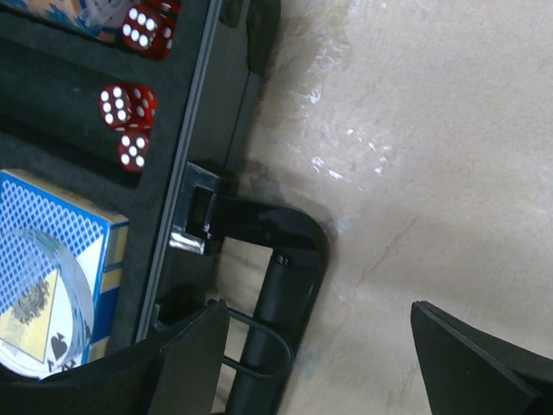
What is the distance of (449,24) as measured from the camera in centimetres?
15.5

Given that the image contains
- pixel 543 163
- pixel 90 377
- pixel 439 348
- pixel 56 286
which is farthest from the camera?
pixel 56 286

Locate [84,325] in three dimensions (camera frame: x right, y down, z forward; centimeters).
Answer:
(-7.9, 4.9, 17.4)

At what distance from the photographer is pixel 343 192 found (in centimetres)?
18.4

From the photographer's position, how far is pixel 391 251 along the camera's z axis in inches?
6.99

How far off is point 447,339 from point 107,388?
7.9 cm

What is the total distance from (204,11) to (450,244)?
5.31 inches

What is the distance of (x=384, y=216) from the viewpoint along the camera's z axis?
17.7 centimetres

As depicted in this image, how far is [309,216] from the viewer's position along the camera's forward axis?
17.5 cm

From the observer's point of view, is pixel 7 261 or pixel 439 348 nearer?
pixel 439 348

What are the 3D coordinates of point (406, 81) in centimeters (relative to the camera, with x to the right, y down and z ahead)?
(5.6, -5.5, 16.5)

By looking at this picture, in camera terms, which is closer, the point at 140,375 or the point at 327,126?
the point at 140,375

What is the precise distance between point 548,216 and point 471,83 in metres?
0.063

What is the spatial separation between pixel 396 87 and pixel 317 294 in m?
0.101

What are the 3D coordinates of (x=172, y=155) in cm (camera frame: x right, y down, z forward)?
(-3.9, -2.0, 15.7)

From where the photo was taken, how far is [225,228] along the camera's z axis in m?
0.165

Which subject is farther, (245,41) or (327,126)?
(327,126)

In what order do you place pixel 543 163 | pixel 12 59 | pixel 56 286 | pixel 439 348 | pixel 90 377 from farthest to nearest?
pixel 12 59 → pixel 56 286 → pixel 543 163 → pixel 439 348 → pixel 90 377

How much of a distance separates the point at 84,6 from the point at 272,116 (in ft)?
0.280

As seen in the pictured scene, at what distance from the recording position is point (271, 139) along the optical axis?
19.7 centimetres

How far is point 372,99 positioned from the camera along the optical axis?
6.80 inches

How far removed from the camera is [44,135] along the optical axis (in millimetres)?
208

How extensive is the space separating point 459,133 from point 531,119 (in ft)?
0.092
